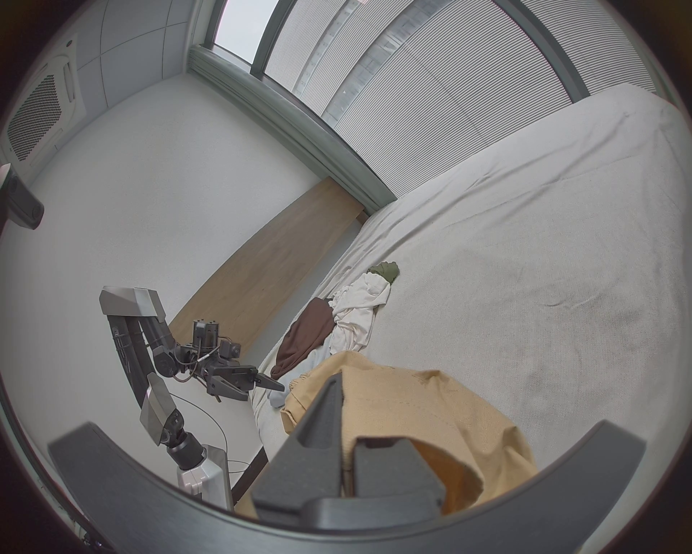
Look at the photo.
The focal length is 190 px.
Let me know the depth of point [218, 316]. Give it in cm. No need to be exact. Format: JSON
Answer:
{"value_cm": 82}
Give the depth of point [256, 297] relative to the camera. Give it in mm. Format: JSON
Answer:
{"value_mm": 935}
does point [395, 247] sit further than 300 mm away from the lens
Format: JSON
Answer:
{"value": true}
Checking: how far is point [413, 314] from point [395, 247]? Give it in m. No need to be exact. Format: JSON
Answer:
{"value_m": 0.35}
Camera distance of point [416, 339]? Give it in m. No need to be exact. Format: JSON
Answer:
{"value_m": 0.32}
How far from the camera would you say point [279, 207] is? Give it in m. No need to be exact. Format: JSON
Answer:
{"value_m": 1.18}
